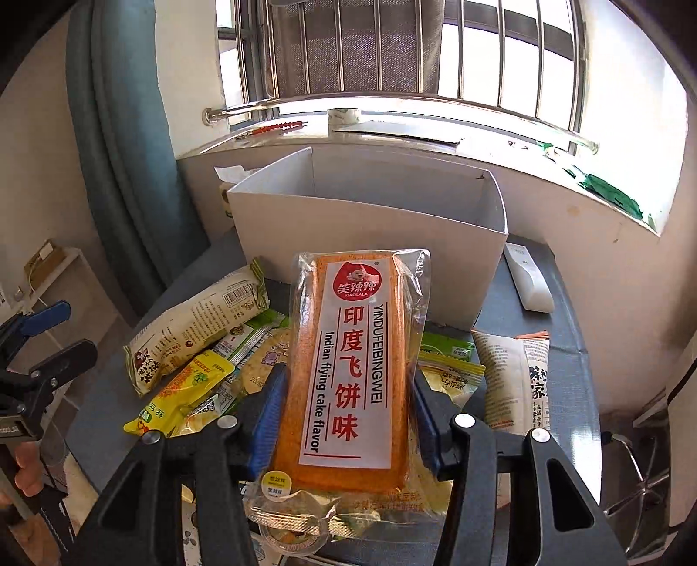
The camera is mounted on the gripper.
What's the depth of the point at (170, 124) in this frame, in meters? In camera coordinates, the point at (170, 124) has a depth of 0.500 meters.
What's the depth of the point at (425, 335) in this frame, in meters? In camera coordinates, the point at (425, 335) has a depth of 0.249 meters.
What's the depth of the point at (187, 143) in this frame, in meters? In camera coordinates, the point at (187, 143) has a depth of 0.592 meters.
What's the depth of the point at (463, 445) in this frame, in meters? In camera coordinates, the point at (463, 445) has a depth of 0.065 meters.
